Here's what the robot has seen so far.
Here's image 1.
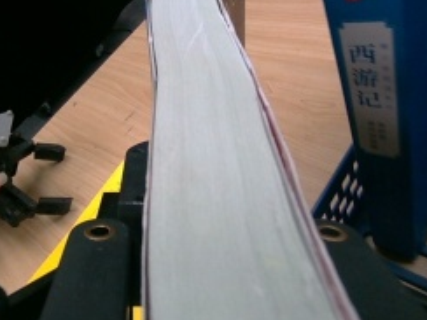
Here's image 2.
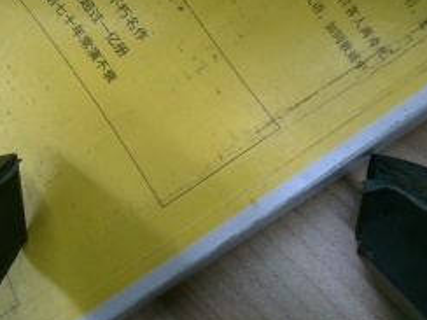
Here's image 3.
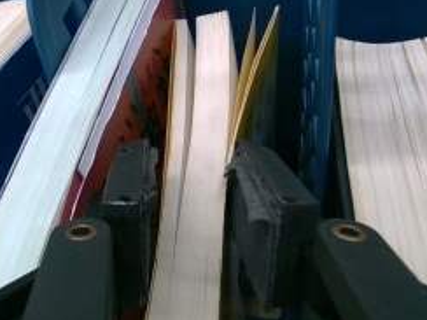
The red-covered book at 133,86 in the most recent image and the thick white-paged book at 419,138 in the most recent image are 8.8 centimetres apart.
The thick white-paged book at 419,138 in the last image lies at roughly 12.4 centimetres from the camera.
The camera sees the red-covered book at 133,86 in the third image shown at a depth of 11.6 centimetres.
